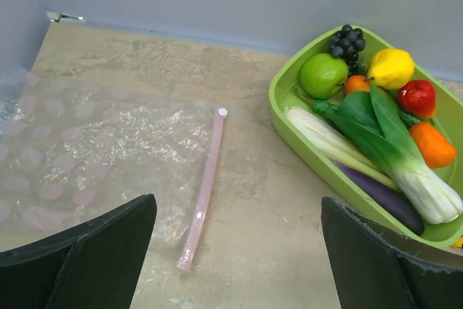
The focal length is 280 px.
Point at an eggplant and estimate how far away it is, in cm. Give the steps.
Location: (388, 197)
Endpoints: (353, 169), (424, 227)
Apparent size = sqrt((424 - 353)^2 + (227 - 169)^2) = 92 px
Physical size: about 13.4 cm
Distance = focal length * physical size / apparent size = 280 * 13.4 / 92 = 40.8 cm
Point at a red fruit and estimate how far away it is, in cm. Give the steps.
Location: (417, 93)
Endpoints: (416, 80), (416, 115)
Apparent size = 115 - 80 = 35 px
Physical size: about 6.1 cm
Distance = focal length * physical size / apparent size = 280 * 6.1 / 35 = 48.8 cm
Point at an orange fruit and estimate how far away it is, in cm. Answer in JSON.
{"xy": [356, 84], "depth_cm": 45.9}
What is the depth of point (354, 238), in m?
0.102
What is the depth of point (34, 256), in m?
0.070
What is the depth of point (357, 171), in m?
0.448
